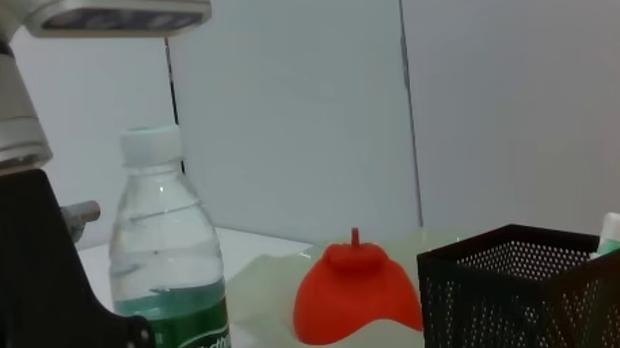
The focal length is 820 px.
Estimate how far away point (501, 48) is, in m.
0.652
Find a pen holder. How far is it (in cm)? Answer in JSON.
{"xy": [532, 324], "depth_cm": 33.4}
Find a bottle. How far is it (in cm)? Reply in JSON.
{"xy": [164, 249], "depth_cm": 42.1}
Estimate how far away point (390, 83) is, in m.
0.750
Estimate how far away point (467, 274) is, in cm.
35.6
